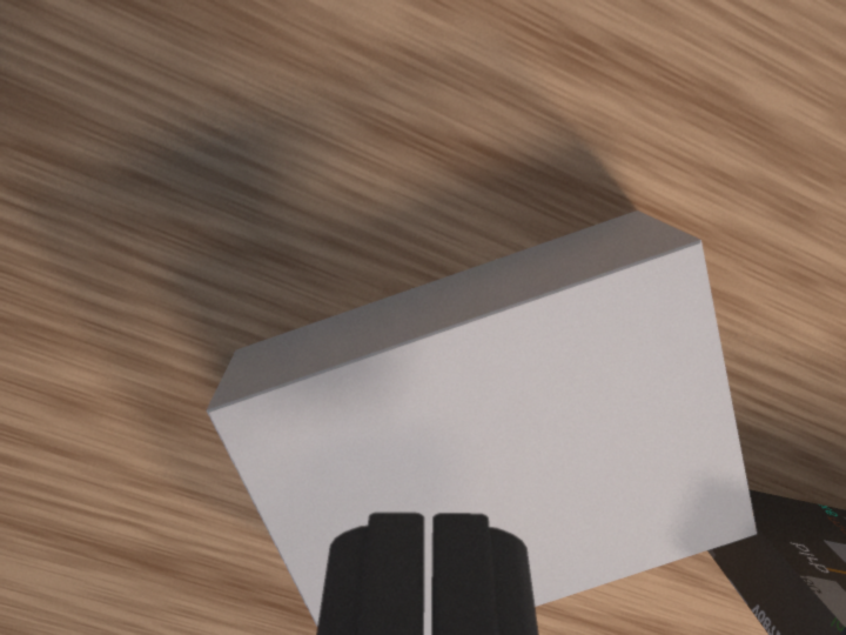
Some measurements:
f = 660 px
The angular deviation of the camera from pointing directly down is 20°.
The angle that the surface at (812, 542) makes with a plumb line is 0°.
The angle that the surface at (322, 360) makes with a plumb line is 0°.
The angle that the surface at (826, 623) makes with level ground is 90°.
